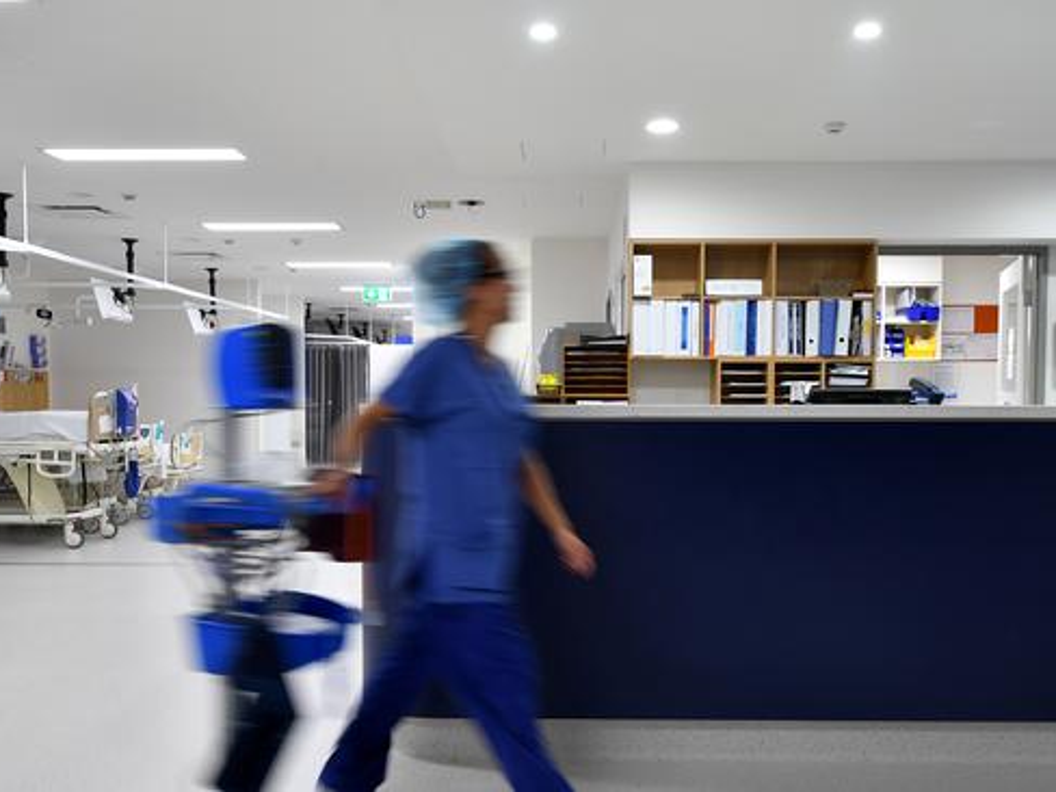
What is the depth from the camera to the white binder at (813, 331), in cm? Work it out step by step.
Edges: (812, 299), (811, 356)
Physical size parallel to the image plane ~ 40.1 cm
Size in the image = sqrt((812 - 811)**2 + (356 - 299)**2) = 57 px
Focal length ~ 850 px
Distance from the camera = focal length * physical size / size in the image = 850 * 40.1 / 57 = 598.0 cm
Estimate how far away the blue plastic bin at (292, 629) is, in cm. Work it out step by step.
Edges: (195, 648), (358, 616)
Physical size parallel to the image plane ~ 35.4 cm
Size in the image = sqrt((358 - 195)**2 + (648 - 616)**2) = 166 px
Distance from the camera = focal length * physical size / size in the image = 850 * 35.4 / 166 = 181.3 cm
